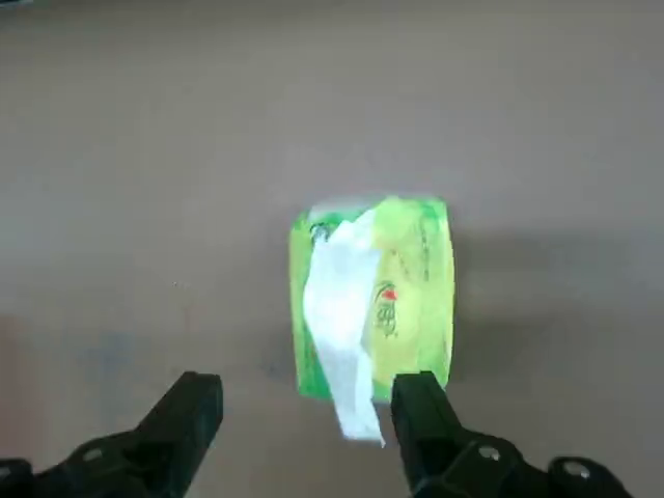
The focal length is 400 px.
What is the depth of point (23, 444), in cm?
37.9
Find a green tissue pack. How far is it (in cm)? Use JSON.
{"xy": [389, 300], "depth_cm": 25.1}
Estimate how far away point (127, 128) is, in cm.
33.9
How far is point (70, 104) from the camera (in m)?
0.347
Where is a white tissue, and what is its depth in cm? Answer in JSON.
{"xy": [340, 300], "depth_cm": 23.4}
